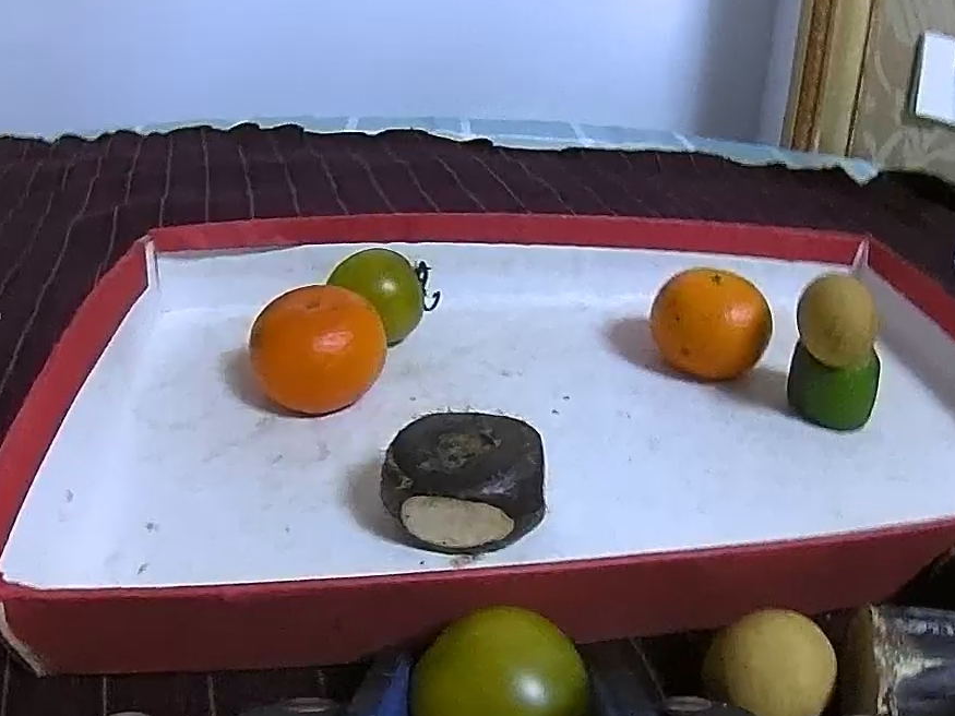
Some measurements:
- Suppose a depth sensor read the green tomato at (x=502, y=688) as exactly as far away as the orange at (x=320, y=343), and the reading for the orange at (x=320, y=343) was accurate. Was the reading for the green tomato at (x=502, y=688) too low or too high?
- Too high.
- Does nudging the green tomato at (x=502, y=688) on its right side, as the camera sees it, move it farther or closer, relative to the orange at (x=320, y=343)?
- Closer.
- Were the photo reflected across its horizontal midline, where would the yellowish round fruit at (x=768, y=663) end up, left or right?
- Right.
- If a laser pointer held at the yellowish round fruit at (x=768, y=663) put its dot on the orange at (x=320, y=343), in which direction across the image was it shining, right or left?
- Left.
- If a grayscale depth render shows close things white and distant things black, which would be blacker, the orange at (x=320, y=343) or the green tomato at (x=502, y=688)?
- The orange.
